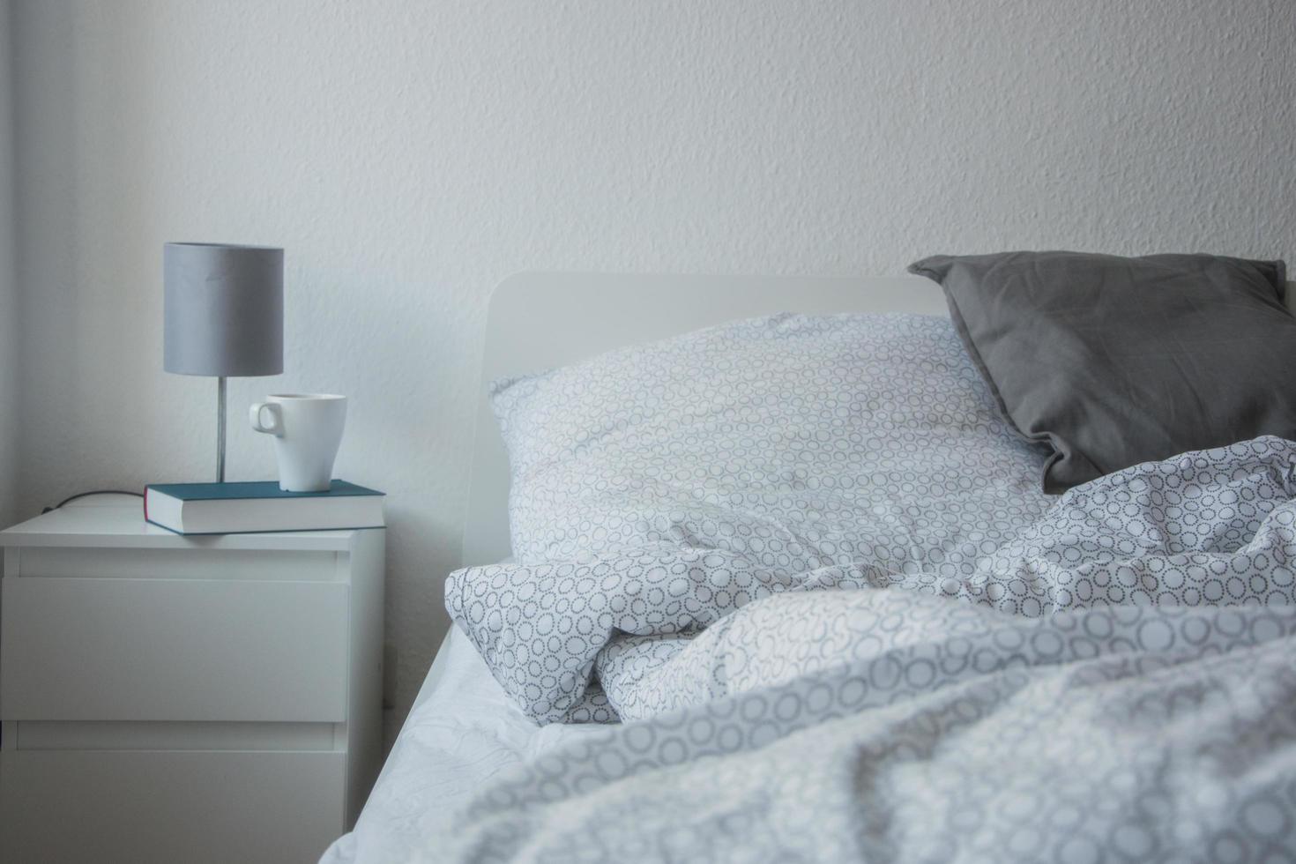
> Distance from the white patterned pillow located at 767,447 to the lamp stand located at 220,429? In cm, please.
70.0
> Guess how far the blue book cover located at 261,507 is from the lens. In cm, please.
202.5
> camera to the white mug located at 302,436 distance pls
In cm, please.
205.8
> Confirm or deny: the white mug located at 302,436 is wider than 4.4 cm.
Yes
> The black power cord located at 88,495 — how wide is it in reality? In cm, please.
0.5
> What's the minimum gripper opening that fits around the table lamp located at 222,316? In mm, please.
138
